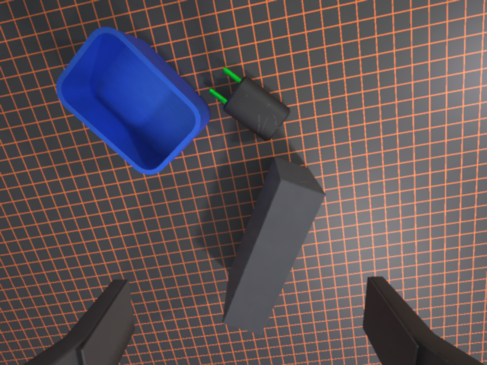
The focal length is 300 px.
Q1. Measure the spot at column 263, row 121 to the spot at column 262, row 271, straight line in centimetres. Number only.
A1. 11.1

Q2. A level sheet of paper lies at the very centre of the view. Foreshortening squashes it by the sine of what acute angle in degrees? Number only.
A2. 72

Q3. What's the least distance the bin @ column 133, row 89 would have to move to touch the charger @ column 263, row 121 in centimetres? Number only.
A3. 0.8

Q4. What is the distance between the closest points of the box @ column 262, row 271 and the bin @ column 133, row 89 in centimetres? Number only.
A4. 6.2

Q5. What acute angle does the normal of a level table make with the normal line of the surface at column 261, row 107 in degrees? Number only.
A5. 2

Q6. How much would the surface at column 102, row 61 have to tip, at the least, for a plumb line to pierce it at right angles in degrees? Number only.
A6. 90

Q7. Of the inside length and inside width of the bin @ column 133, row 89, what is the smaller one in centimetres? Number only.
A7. 5.6

